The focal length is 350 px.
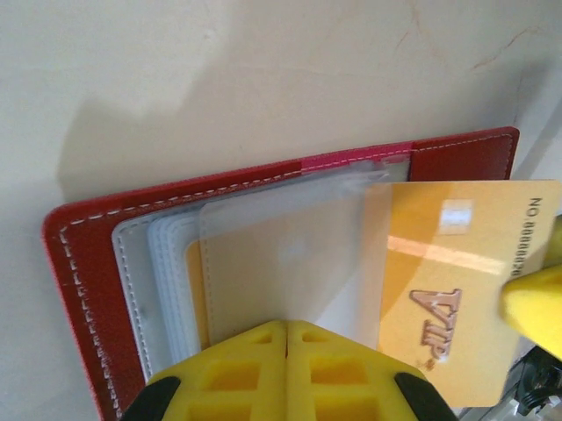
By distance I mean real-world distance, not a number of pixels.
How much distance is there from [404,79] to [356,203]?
1.70 inches

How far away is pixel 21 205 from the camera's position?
0.062 m

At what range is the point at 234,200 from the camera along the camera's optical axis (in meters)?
0.076

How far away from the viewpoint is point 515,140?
0.139 metres

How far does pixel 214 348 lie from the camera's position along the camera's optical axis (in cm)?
7.5

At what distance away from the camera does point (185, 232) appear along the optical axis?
0.069m

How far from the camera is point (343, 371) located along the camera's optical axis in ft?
0.236

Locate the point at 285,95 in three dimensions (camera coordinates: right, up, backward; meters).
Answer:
(0.001, 0.028, -0.084)

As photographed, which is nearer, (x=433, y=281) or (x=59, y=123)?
(x=59, y=123)

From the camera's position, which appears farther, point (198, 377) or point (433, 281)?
point (433, 281)

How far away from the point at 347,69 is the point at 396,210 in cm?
4.2

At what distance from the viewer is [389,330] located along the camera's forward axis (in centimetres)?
11.5

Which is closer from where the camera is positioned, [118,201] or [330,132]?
[118,201]

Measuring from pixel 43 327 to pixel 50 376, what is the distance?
0.013m

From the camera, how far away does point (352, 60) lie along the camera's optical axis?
0.302 feet

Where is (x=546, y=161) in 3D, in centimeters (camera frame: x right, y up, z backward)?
(14.0, 2.5, -18.0)

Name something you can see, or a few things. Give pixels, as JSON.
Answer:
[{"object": "clear pocket", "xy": [281, 254]}]

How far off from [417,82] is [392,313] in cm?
7.4
